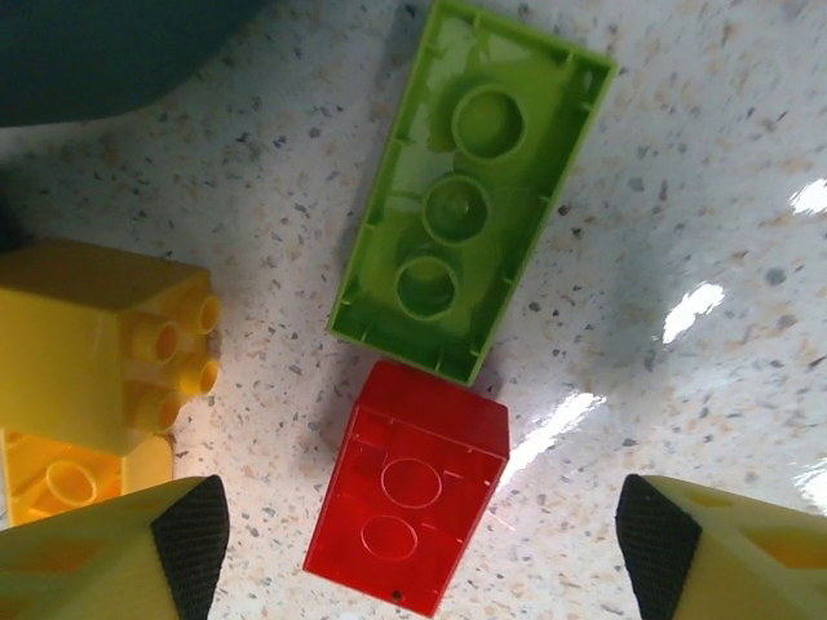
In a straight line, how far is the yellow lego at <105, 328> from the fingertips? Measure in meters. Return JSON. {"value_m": 0.065}
